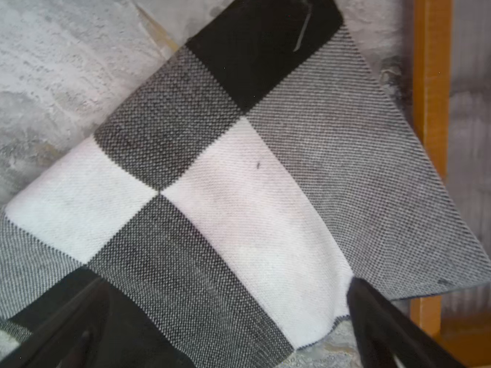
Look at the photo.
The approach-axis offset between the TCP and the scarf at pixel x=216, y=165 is 8.6cm.
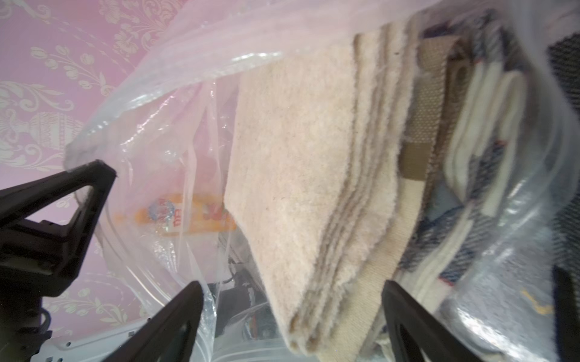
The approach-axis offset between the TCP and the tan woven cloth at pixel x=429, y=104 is 6.6cm.
